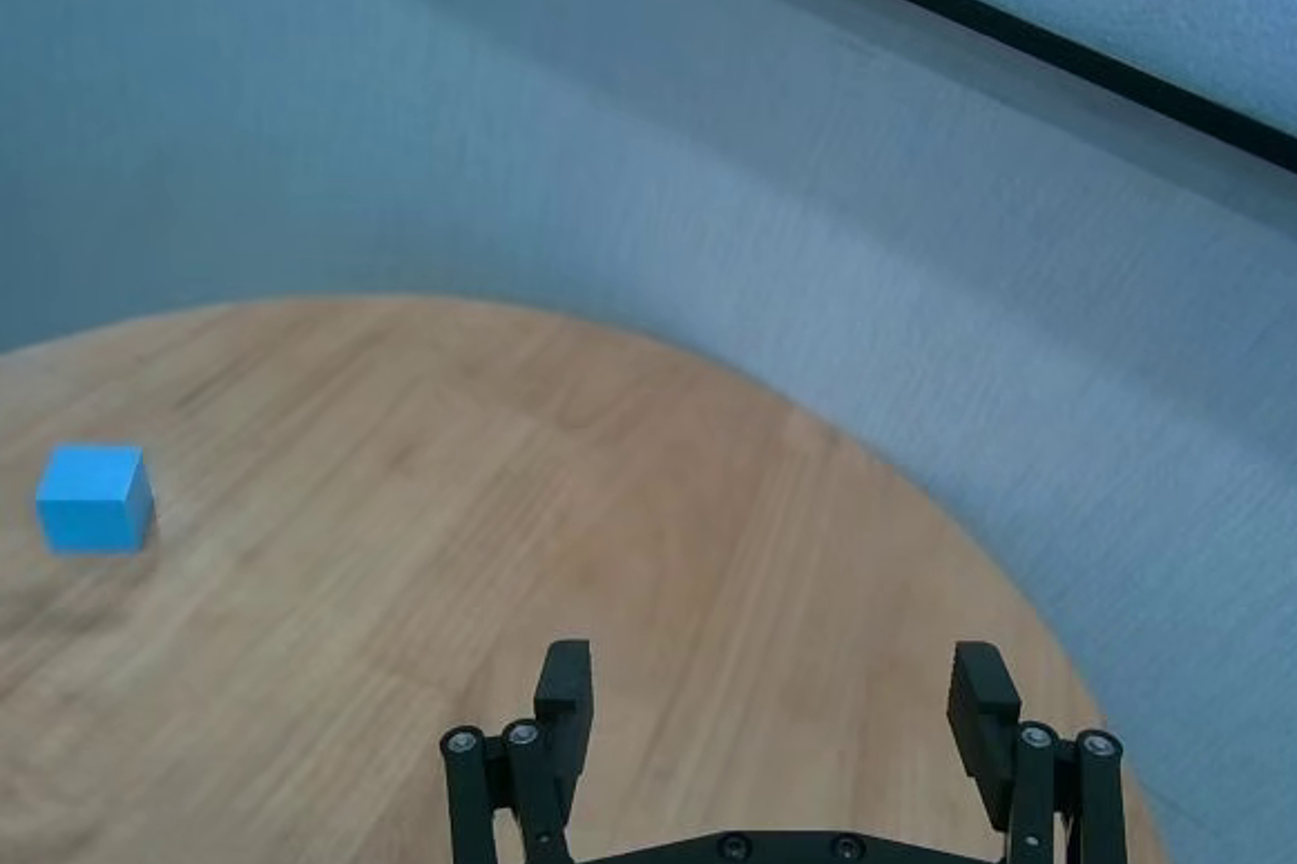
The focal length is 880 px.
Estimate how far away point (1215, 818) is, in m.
0.523
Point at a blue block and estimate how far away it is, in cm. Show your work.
Pixel: (92, 496)
Endpoints: (94, 445), (94, 552)
Apparent size = 552 - 445 = 107 px
Actual size ≈ 4.2 cm
Depth = focal length · actual size / apparent size = 880 · 4.2 / 107 = 34.5 cm
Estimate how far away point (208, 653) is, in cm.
32.9
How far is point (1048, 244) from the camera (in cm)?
42.6
